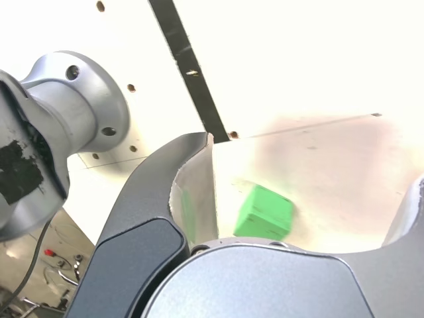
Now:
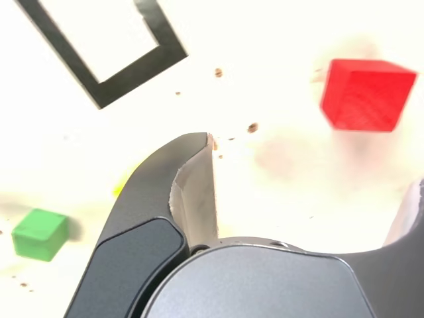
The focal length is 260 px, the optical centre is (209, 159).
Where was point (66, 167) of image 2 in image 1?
[343, 150]
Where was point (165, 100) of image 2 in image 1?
out of view
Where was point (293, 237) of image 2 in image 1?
out of view
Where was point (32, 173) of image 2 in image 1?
[288, 146]
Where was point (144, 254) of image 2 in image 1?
on the gripper
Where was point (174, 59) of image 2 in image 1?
out of view
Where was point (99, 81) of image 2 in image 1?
out of view
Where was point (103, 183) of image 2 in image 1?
[378, 179]
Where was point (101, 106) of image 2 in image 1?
out of view
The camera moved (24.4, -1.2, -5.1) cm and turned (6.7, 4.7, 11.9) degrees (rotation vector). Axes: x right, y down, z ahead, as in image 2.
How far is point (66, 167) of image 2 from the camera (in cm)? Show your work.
Same point in image 1: (343, 150)
Lens distortion: small
Without the rotation = (343, 150) rotated by (-6.7, -4.7, -11.9) degrees = (315, 156)
Shift in x = 315 − 66 = 249 px
Pixels from centre = 315 − 209 = 106 px
Depth = (focal length × move right − pixels from centre × move ahead) ÷ shift = (260 × 24.4 − 106 × (-5.1)) ÷ 249 = (6344 − (-540.6)) ÷ 249 = 6884.6 ÷ 249 = 27.6 cm
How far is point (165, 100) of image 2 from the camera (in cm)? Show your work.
Same point in image 1: out of view, so can't triangulate
Depth ≈ 22.3 cm
